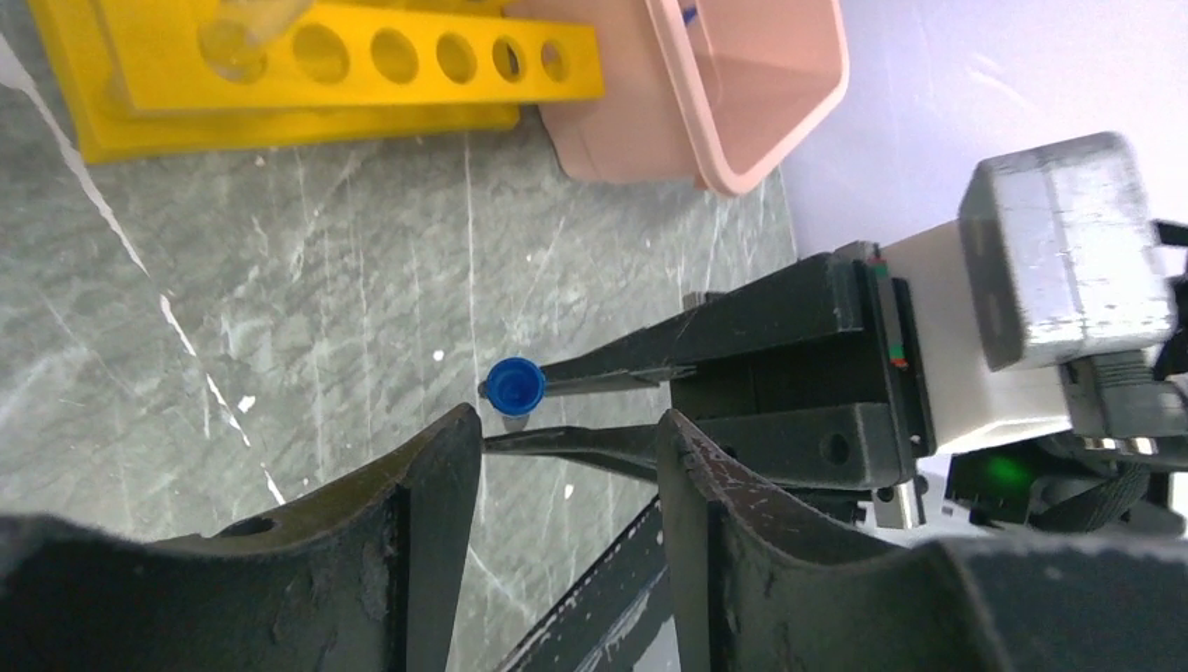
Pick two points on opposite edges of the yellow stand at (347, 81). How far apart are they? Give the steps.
Physical size ≈ 24.3 cm
Opposite edges: (59, 81), (601, 81)
Apparent size = 601 − 59 = 542 px
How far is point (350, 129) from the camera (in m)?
0.32
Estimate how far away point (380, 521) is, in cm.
7.9
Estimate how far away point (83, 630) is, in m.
0.04
